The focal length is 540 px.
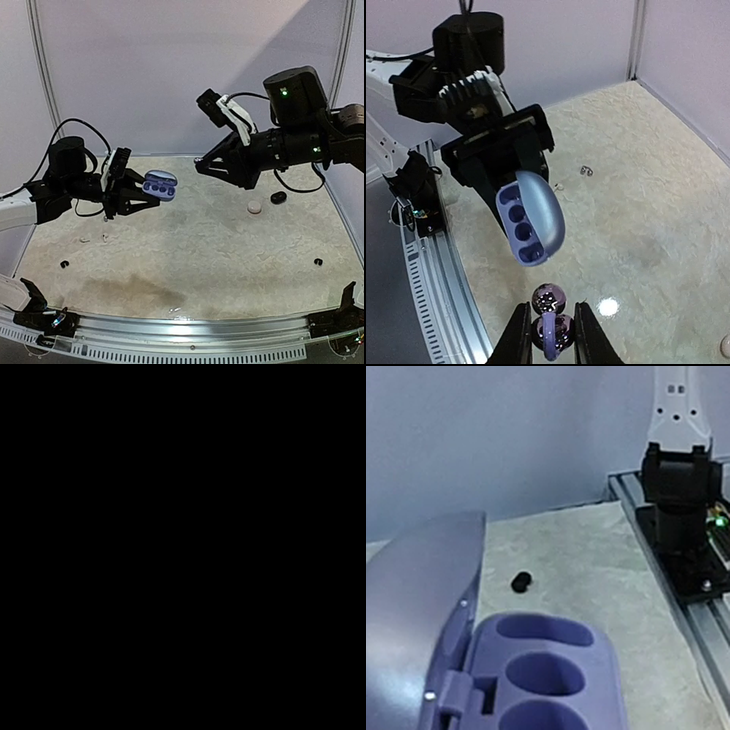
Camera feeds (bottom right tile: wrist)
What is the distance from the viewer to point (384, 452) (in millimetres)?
751

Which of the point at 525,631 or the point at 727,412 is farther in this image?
the point at 727,412

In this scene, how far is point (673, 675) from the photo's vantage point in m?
0.489

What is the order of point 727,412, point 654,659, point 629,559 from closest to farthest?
point 654,659 < point 629,559 < point 727,412

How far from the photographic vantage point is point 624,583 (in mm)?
612

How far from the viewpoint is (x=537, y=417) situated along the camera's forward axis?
751 mm

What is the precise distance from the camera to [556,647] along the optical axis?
9.6cm

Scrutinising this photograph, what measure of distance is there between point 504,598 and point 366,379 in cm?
35.8

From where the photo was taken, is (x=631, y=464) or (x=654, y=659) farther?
(x=631, y=464)

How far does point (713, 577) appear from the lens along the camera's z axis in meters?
0.581

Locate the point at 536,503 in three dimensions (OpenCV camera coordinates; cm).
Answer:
(-1.8, -6.9, 82.4)

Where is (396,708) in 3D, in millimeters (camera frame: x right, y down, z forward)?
(-19, 21, 65)

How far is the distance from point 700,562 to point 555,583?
0.558 feet

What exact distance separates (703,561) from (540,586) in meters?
0.191

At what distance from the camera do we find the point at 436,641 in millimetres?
70

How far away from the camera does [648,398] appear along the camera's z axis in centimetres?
75.4

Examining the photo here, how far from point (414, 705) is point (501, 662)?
1.03 inches

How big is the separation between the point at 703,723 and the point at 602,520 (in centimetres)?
35.1

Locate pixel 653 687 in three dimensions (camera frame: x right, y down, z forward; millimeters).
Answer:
(97, 130, 482)

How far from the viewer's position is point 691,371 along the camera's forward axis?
1.612ft

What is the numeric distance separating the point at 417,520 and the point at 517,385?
26.1 centimetres

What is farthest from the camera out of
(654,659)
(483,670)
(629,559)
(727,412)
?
(727,412)
